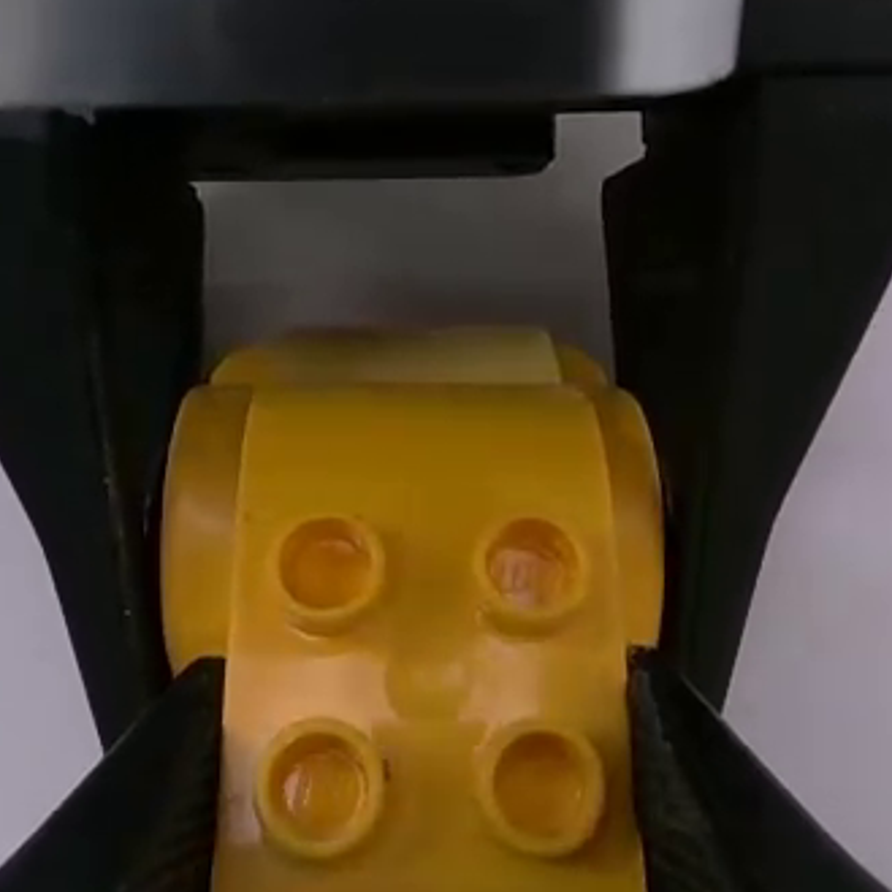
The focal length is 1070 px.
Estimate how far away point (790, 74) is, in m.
0.090
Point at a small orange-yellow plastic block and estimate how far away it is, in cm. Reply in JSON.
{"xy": [418, 568], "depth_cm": 8.7}
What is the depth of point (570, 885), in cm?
7.9
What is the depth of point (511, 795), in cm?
8.0
